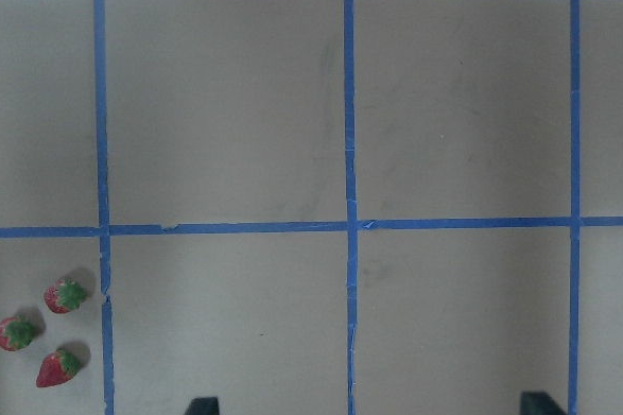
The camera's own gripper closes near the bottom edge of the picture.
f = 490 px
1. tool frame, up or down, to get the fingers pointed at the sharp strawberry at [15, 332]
down
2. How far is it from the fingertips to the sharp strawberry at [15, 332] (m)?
~0.423 m
